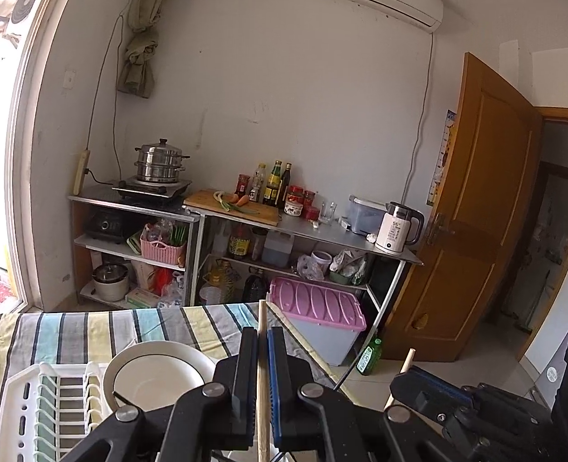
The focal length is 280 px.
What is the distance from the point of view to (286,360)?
0.091 metres

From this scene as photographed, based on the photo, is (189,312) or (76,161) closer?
(189,312)

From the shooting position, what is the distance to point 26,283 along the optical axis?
933mm

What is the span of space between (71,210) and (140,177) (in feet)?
1.412

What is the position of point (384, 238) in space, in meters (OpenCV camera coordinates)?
(0.496, 0.027, 1.324)

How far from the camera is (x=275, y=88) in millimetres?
1508

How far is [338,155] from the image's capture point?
1.613 meters

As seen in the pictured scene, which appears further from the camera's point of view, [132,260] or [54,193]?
[132,260]

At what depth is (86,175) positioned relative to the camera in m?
1.217

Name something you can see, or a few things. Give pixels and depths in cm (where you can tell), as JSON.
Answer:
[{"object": "pale wooden chopstick", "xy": [261, 422]}, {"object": "white drying rack", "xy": [41, 404]}, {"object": "white bowl", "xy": [152, 379], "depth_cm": 29.7}]

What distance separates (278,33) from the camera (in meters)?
1.404

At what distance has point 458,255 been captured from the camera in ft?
4.667

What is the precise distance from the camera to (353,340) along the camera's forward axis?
1384 millimetres

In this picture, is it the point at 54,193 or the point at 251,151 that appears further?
the point at 251,151

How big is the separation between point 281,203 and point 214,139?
0.556 m

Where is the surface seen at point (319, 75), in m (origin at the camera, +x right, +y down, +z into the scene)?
(0.223, -0.940, 1.487)

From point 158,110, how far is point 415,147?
5.304ft

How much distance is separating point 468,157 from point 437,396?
1544 millimetres
